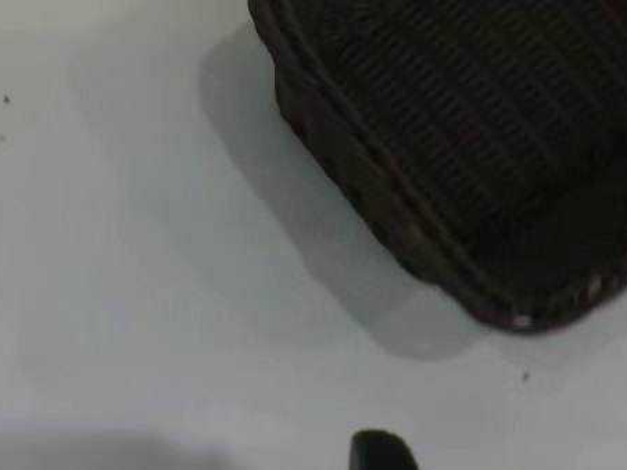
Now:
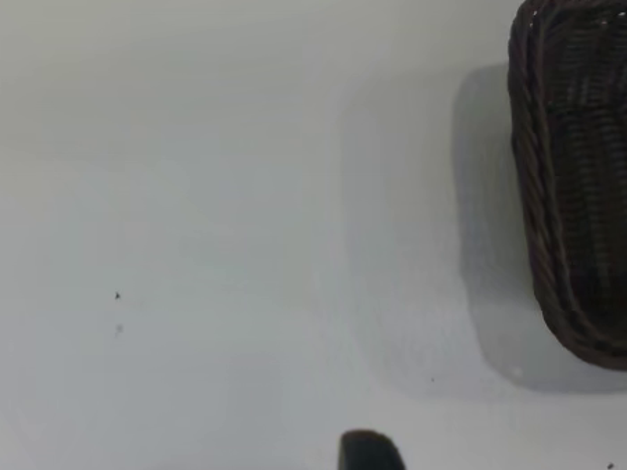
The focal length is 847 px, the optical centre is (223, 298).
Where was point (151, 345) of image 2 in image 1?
[54, 145]
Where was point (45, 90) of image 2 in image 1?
out of view
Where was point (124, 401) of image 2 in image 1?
[9, 200]
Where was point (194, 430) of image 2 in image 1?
[87, 248]
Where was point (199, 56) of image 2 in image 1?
out of view
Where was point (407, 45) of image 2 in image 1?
out of view
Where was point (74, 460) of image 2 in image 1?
out of view
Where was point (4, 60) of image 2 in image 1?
out of view
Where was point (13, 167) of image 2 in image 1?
out of view
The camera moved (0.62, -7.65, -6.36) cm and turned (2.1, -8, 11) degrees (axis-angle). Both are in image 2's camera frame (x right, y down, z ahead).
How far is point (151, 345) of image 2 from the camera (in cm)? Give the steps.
In image 1: (54, 145)
Lens distortion: small
With the camera's turn undone = (54, 145) rotated by (-2.1, 8, -11) degrees = (152, 202)
Disparity in y = 202 - 345 = -143 px
Pixels from centre = 202 - 298 = -96 px
Depth = (focal length * move down - pixels from centre * move ahead) / disparity = (847 * (-7.65) - (-96) * (-6.36)) / (-143) = (-6479.55 - 610.56) / (-143) = -7090.11 / (-143) = 49.6 cm
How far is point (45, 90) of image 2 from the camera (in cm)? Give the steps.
In image 1: out of view, so can't triangulate
Depth by eye: about 54.0 cm
